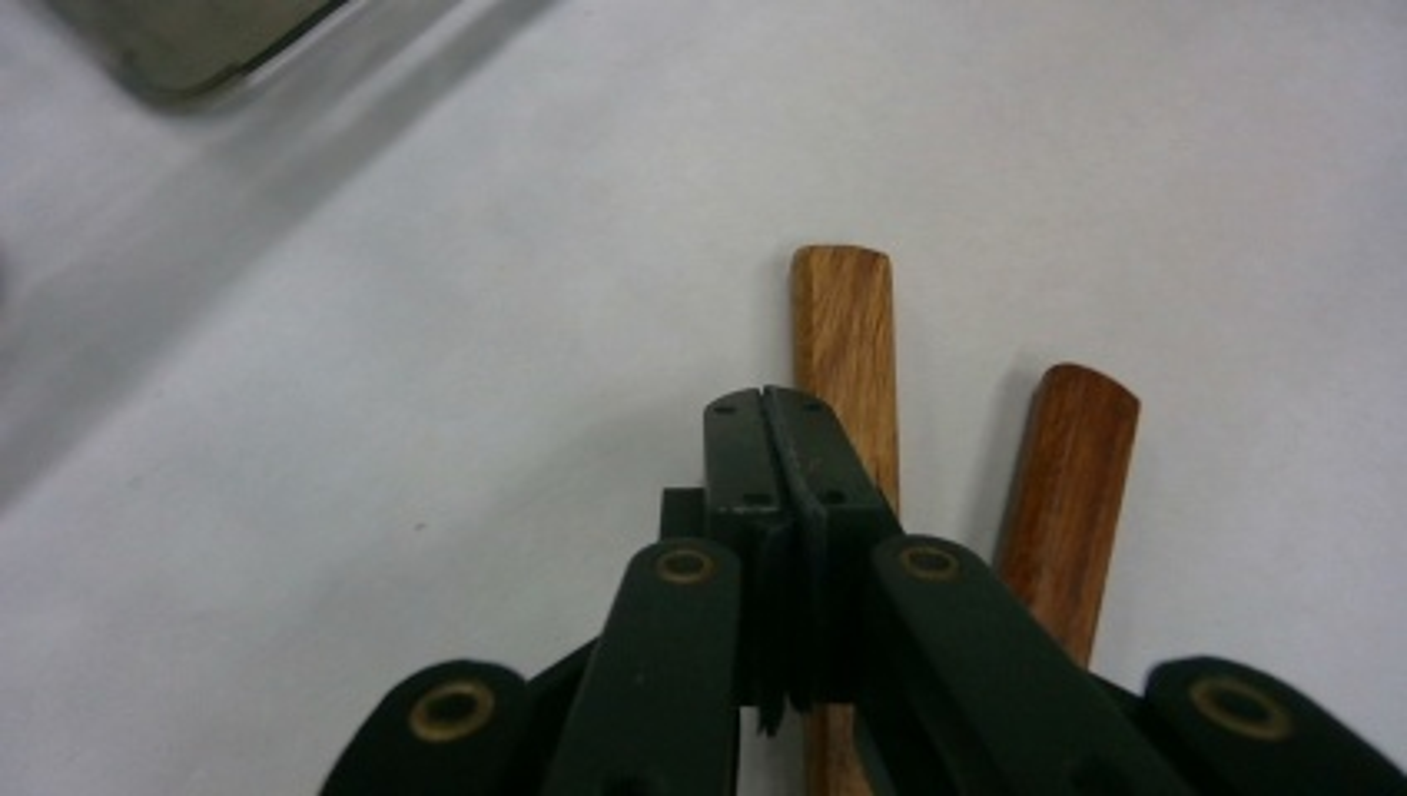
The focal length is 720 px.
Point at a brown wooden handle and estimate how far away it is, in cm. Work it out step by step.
Position in the image: (1066, 499)
Endpoints: (1013, 502), (1117, 522)
Apparent size = √((1117 − 1013)² + (522 − 502)²) = 106 px
Physical size ≈ 1.6 cm
Distance from the camera = focal length × physical size ÷ apparent size = 720 × 1.6 ÷ 106 = 10.9 cm
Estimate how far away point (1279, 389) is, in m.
0.136
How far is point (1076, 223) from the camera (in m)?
0.138
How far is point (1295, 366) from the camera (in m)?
0.138
